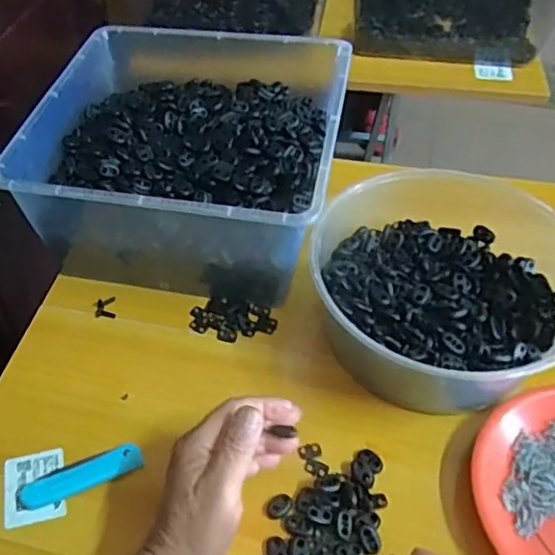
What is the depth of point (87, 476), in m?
0.490
